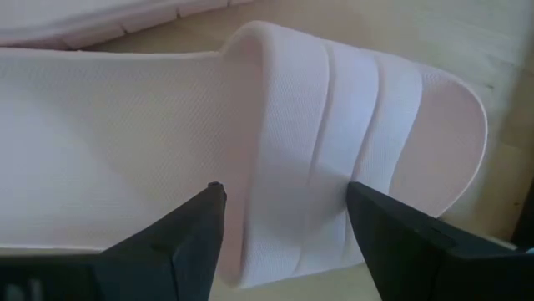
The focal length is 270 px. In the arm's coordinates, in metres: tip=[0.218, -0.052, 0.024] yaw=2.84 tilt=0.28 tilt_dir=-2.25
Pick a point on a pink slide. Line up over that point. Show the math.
Pink slide: at (284, 116)
Going straight down, the gripper lands at: (293, 195)
Error right in the picture ≈ -0.005 m
Error up in the picture ≈ 0.031 m
Picture right, in the arm's axes = (cos(yaw), sin(yaw)) = (cos(2.84), sin(2.84)) = (-0.955, 0.297)
Picture up, in the arm's axes = (-sin(yaw), cos(yaw)) = (-0.297, -0.955)
Move = error right × picture right + error up × picture up = -0.005 × (-0.955, 0.297) + 0.031 × (-0.297, -0.955) = (-0.004, -0.031) m
New position = tip + move = (0.218, -0.052) + (-0.004, -0.031) = (0.214, -0.083) m
Length of the move = √((-0.004)² + (-0.031)²) = 0.031 m
Lined up already (within 0.02 m)? 0.031 ≥ 0.02, so no
